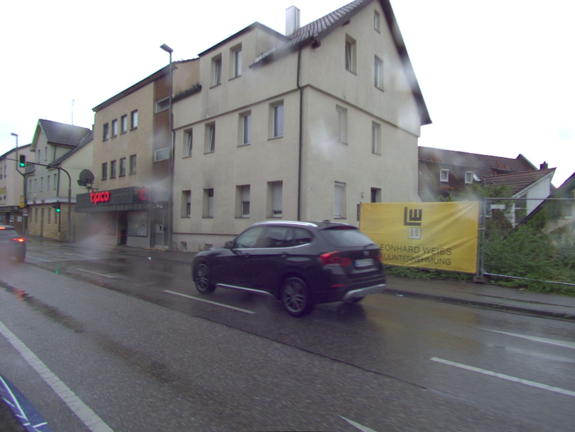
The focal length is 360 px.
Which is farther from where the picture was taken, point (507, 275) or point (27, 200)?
point (27, 200)

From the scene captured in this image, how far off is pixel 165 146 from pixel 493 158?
32.8 m

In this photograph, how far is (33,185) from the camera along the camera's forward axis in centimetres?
3741

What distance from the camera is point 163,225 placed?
64.4 ft

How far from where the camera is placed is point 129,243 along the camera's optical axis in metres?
22.1

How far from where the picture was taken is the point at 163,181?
1975 cm

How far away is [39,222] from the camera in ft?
118

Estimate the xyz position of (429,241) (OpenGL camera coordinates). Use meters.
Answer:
(3.82, -0.66, -9.54)

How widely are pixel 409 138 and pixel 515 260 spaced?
427 inches

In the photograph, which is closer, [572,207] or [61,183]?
[572,207]

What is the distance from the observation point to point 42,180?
3561 cm

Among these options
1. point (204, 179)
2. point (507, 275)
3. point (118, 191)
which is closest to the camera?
point (507, 275)

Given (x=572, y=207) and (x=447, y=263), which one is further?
(x=572, y=207)

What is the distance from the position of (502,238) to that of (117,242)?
862 inches

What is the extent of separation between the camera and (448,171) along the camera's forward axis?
1159 inches

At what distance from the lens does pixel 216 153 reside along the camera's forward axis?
631 inches

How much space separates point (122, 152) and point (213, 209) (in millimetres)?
10628

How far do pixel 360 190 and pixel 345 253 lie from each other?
33.3ft

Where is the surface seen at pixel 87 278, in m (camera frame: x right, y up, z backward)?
(-5.59, -1.68, -10.15)

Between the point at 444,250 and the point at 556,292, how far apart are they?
98.7 inches

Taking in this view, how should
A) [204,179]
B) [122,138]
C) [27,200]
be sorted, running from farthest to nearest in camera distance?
[27,200] → [122,138] → [204,179]

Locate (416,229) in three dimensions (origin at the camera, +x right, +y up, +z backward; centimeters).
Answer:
(357, -36, -985)

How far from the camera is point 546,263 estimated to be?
8728 mm
